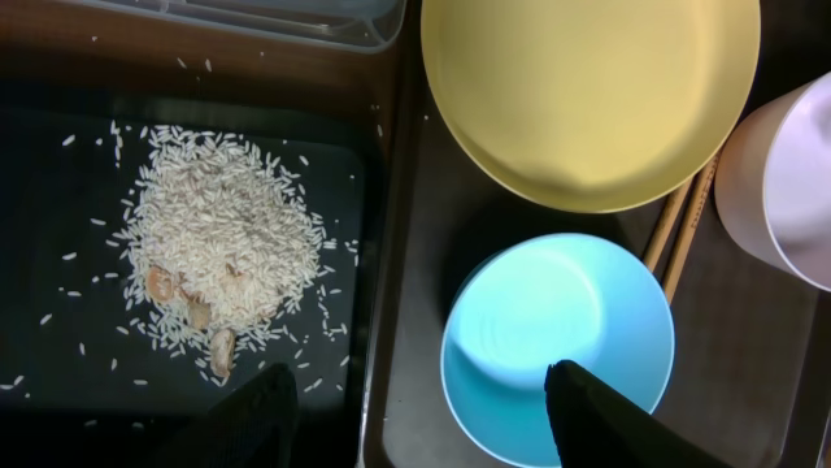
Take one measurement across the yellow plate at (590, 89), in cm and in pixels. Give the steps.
True span ≈ 16.9 cm
Opposite edges: (438, 105), (743, 105)
Apparent span = 743 - 438 = 305 px
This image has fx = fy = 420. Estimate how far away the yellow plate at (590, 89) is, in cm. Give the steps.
Depth = focal length * true span / apparent span = 420 * 16.9 / 305 = 23.3 cm
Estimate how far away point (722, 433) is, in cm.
27.3
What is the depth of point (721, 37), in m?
0.233
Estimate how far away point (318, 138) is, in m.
0.223
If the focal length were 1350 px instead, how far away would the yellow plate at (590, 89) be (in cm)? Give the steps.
Depth = focal length * true span / apparent span = 1350 * 16.9 / 305 = 74.8 cm
